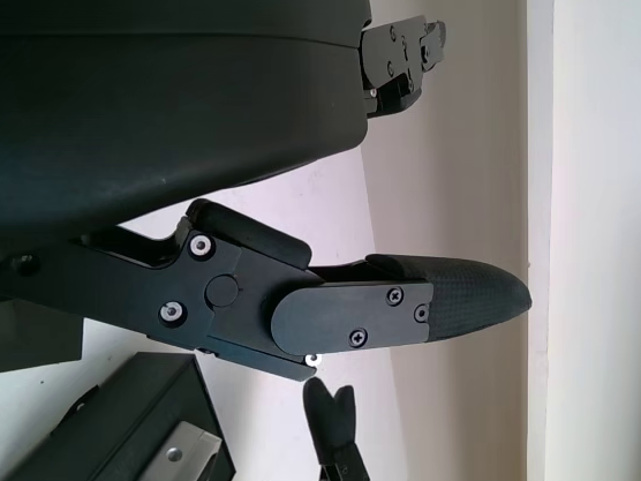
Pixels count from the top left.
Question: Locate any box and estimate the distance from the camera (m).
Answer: 108,449, 0.17 m

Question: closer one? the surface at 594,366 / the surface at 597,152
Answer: the surface at 597,152

